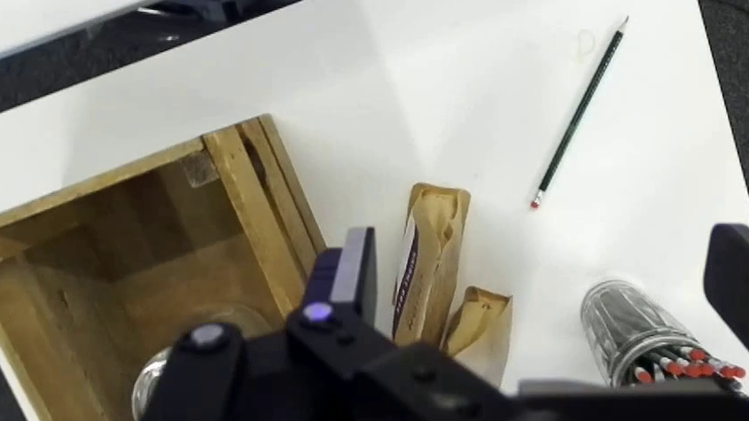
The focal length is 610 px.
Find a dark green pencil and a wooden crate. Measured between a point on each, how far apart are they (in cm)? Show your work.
Dark green pencil: at (619, 35), depth ≈ 53.3 cm
Wooden crate: at (177, 241), depth ≈ 58.3 cm
Gap in the image plane ≈ 44.9 cm
Depth gap = 58.3 - 53.3 = 5.0 cm
Total distance = √(gap in the image plane² + depth gap²) = √(44.9² + 5.0²) = 45.2 cm
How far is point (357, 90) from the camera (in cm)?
55.2
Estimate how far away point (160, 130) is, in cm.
56.5
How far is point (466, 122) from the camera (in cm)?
55.4
